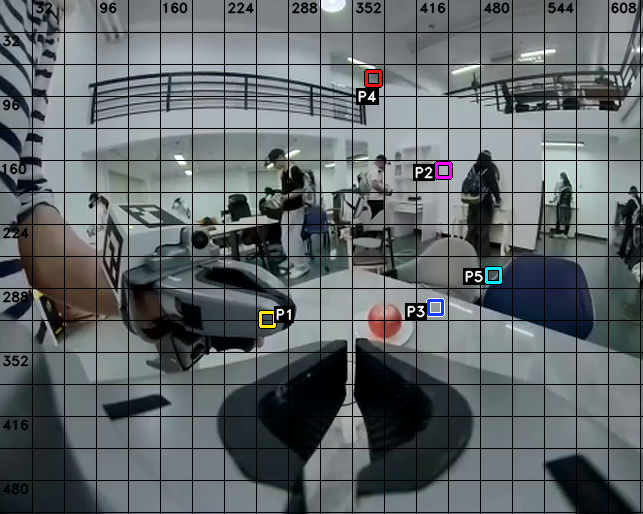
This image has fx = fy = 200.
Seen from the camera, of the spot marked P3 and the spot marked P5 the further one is the spot marked P5.
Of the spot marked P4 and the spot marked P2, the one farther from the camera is the spot marked P4.
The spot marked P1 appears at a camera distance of 0.14 meters.
